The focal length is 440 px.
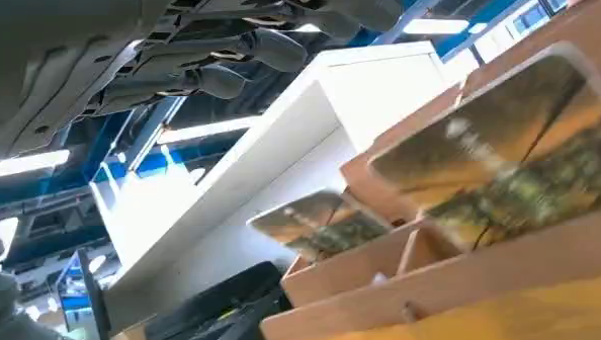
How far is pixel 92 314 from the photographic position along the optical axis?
1014 mm

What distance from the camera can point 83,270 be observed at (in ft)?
3.400

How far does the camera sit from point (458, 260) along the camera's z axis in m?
0.126

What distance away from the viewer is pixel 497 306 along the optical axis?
120 mm

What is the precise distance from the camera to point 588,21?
0.190m

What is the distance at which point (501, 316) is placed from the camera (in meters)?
0.120

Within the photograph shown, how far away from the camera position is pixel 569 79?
8.3 centimetres

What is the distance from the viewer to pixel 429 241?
6.13 inches

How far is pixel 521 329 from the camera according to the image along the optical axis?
11.7 cm
